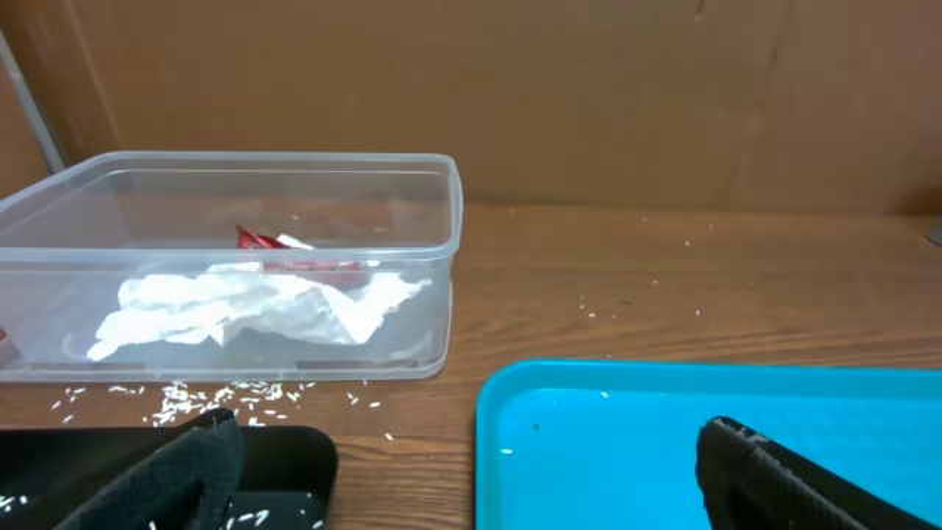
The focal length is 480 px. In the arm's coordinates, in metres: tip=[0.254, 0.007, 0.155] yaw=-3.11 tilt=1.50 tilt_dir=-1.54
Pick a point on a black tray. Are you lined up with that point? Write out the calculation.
Black tray: pixel (47, 455)
Spot straight below the gripper: below the picture
Gap right in the picture ≈ -0.211 m
Gap up in the picture ≈ 0.093 m
Picture right, in the arm's axes = (cos(yaw), sin(yaw)) = (cos(-3.11), sin(-3.11)) = (-1.000, -0.032)
Picture up, in the arm's axes = (-sin(yaw), cos(yaw)) = (0.032, -1.000)
Move = gap right * picture right + gap up * picture up = -0.211 * (-1.000, -0.032) + 0.093 * (0.032, -1.000) = (0.214, -0.086) m
Goal = tip + move = (0.254, 0.007) + (0.214, -0.086) = (0.468, -0.079) m
Length of the move = sqrt(0.214^2 + (-0.086)^2) = 0.231 m
Lined up (within 0.02 m)? 0.231 >= 0.02, so no
